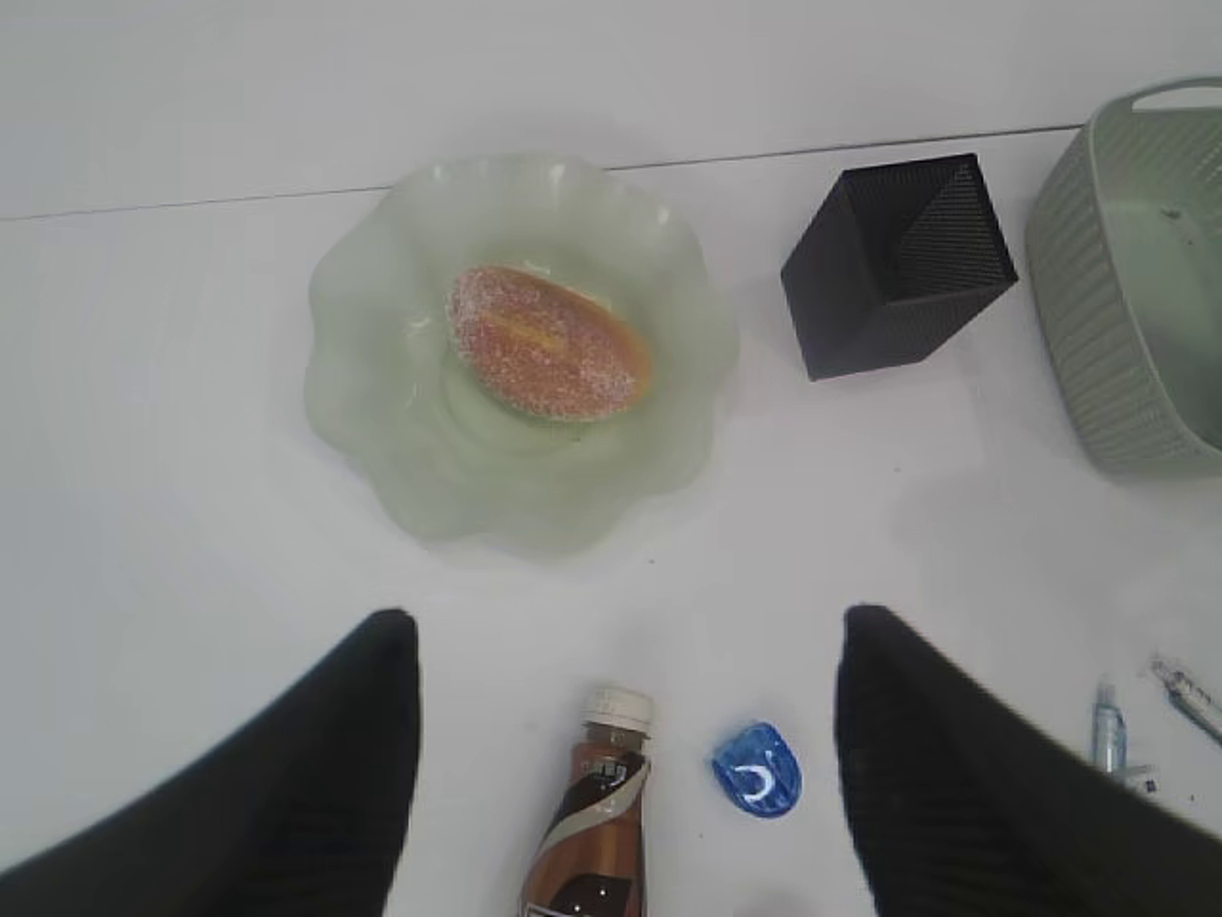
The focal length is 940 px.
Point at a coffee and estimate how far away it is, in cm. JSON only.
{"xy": [598, 831], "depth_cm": 41.5}
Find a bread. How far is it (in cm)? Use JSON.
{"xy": [548, 342], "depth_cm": 46.5}
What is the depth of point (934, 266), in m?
0.51
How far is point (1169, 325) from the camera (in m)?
0.58
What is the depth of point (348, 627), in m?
0.48
